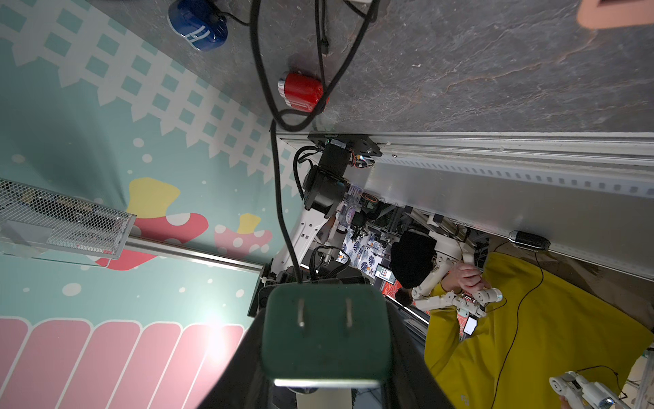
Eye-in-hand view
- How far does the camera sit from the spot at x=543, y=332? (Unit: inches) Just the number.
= 24.7
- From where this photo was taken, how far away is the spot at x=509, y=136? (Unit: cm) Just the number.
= 25.5
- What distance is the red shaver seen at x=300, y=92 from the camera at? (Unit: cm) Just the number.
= 31.8
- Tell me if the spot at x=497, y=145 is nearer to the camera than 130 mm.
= No
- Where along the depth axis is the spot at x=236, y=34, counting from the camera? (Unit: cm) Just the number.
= 30.5
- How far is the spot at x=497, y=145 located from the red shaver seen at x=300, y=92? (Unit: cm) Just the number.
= 25.9
